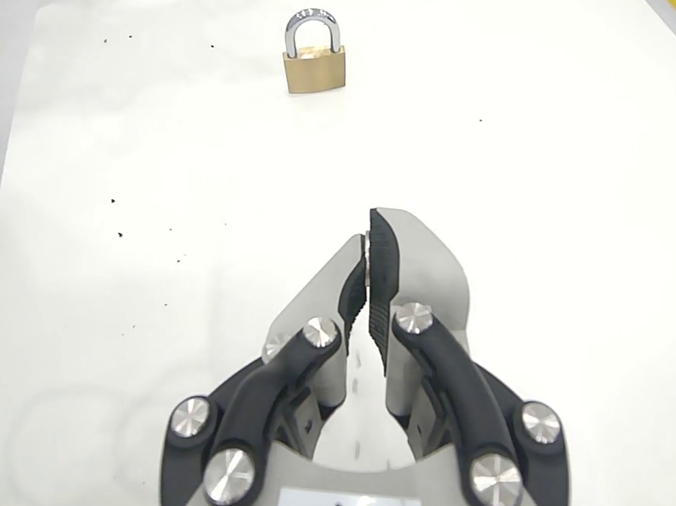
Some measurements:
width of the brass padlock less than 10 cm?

Yes.

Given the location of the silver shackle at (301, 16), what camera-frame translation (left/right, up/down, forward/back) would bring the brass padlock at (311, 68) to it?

Left by 0.5 cm, then up by 2.7 cm, then back by 2.0 cm.

